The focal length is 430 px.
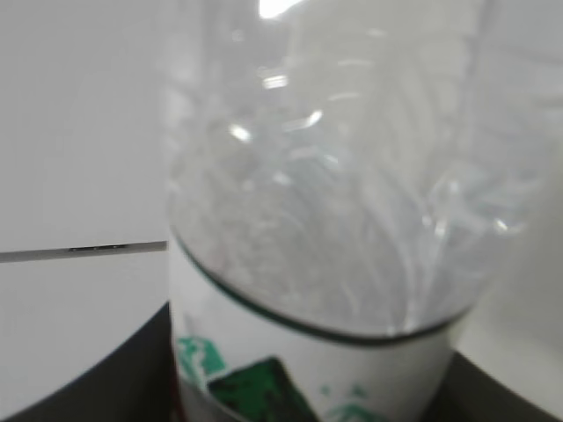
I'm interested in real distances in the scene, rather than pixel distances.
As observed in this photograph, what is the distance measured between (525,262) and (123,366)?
0.742 feet

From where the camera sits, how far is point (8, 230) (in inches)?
12.20

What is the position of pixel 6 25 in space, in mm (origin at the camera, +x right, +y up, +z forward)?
(-189, 117, 299)

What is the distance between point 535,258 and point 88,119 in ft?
0.998

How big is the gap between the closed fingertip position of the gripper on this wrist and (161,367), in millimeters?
45

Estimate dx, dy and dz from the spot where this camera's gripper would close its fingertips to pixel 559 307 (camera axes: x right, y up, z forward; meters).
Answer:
(0.137, -0.024, 0.098)

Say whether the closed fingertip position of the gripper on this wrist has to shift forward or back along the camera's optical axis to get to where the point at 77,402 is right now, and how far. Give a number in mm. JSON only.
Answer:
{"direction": "back", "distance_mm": 52}

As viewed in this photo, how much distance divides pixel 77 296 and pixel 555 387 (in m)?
0.313

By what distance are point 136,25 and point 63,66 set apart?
0.060 metres

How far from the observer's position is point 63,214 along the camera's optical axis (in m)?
0.320

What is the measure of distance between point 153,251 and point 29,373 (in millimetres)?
123

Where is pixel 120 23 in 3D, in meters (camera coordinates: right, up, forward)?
(-0.119, 0.128, 0.322)

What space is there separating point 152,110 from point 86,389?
11.24 inches

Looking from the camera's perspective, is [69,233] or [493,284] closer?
[493,284]

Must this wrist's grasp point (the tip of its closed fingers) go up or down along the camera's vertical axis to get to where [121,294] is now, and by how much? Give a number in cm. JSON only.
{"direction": "down", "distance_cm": 4.4}

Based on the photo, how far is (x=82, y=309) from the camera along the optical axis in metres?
0.331

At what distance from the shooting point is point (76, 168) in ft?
1.049

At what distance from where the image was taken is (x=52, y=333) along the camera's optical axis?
1.067 feet

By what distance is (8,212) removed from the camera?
0.308 metres

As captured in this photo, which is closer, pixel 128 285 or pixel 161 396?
pixel 161 396

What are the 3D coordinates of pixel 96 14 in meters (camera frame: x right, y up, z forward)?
(-0.135, 0.133, 0.319)

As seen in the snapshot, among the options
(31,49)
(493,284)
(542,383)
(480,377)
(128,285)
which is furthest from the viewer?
(128,285)

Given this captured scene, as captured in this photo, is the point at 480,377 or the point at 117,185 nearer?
the point at 480,377

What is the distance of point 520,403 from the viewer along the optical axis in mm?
71

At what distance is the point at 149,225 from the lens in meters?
0.340

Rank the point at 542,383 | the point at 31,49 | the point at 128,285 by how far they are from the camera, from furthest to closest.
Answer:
1. the point at 128,285
2. the point at 31,49
3. the point at 542,383

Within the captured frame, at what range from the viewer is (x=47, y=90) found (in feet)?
1.019
